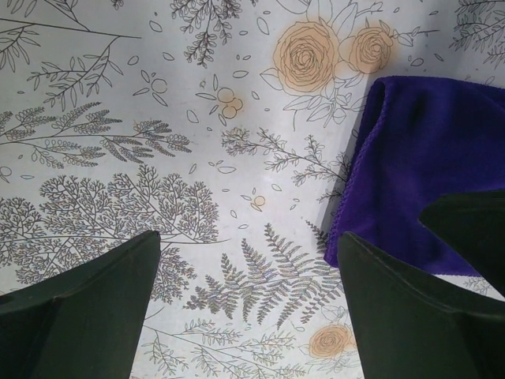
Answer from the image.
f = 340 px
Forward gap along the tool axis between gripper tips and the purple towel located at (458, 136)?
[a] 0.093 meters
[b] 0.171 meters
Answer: [a]
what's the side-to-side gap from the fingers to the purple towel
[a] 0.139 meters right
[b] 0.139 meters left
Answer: [a]
